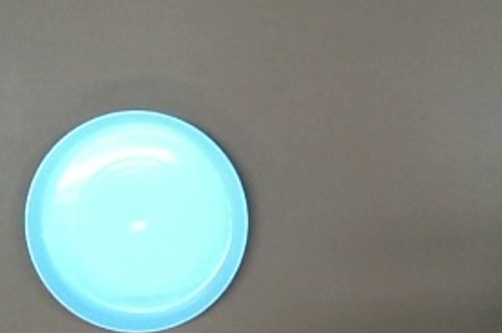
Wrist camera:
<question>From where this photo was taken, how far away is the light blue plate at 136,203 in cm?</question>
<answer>It's roughly 59.5 cm from the lens.</answer>
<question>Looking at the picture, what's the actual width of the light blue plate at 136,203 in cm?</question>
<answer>About 18.4 cm.</answer>
